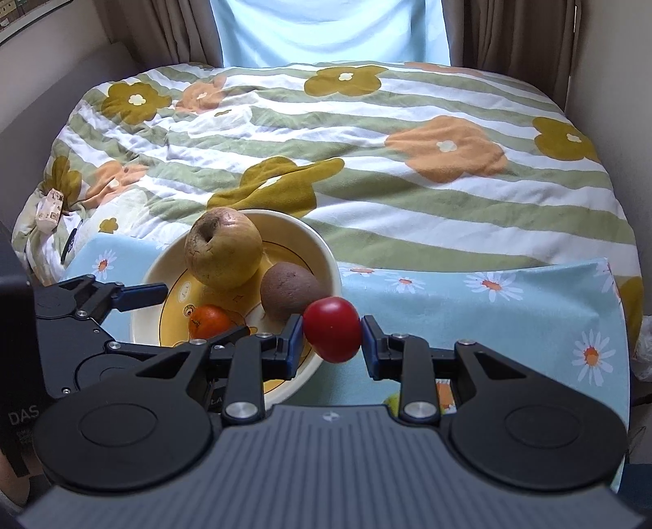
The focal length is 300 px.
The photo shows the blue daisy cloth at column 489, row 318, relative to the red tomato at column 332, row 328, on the right.
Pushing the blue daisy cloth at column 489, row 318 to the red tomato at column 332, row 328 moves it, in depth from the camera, closer
